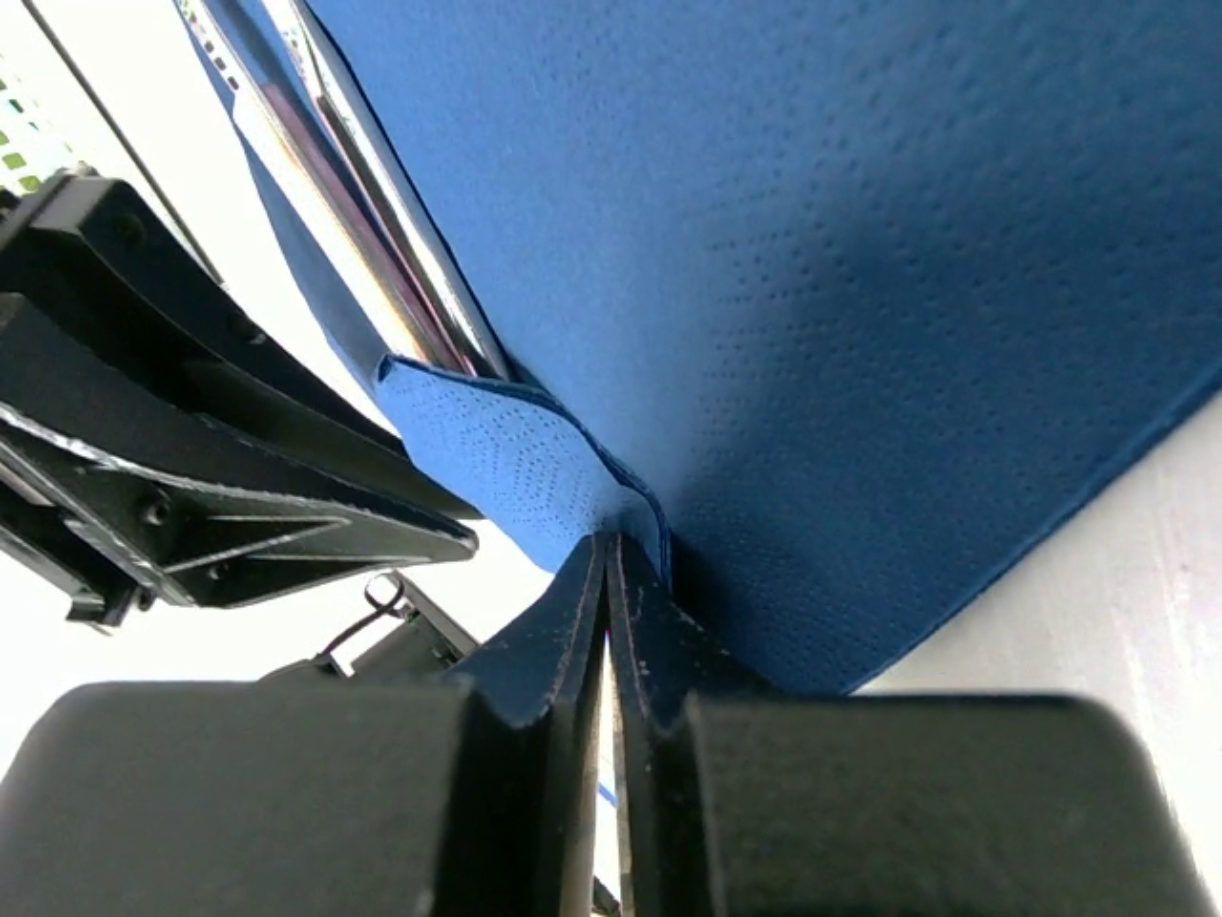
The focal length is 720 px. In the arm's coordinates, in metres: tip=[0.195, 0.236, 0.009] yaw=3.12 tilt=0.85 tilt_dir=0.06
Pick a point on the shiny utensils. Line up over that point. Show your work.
Shiny utensils: at (354, 214)
Spot straight below the gripper: (630, 529)
Offset right in the image: about -0.087 m
Offset up in the image: about 0.035 m
Image right, in the arm's axes = (cos(yaw), sin(yaw)) = (cos(3.12), sin(3.12)) = (-1.000, 0.022)
Image up, in the arm's axes = (-sin(yaw), cos(yaw)) = (-0.022, -1.000)
Move = offset right * image right + offset up * image up = -0.087 * (-1.000, 0.022) + 0.035 * (-0.022, -1.000) = (0.086, -0.037) m
Target = tip + move = (0.195, 0.236) + (0.086, -0.037) = (0.281, 0.199) m
Distance to move = sqrt(0.086^2 + (-0.037)^2) = 0.094 m
Lined up before moving (within 0.02 m)? 0.094 >= 0.02, so no
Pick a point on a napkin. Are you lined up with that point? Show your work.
Napkin: at (860, 287)
Spot straight below the gripper: (630, 529)
Offset right in the image: about 0.026 m
Offset up in the image: about 0.076 m
Image right, in the arm's axes = (cos(yaw), sin(yaw)) = (cos(3.12), sin(3.12)) = (-1.000, 0.022)
Image up, in the arm's axes = (-sin(yaw), cos(yaw)) = (-0.022, -1.000)
Move = offset right * image right + offset up * image up = 0.026 * (-1.000, 0.022) + 0.076 * (-0.022, -1.000) = (-0.028, -0.075) m
Target = tip + move = (0.195, 0.236) + (-0.028, -0.075) = (0.167, 0.161) m
Distance to move = sqrt((-0.028)^2 + (-0.075)^2) = 0.080 m
Lined up (within 0.02 m)? 0.080 >= 0.02, so no
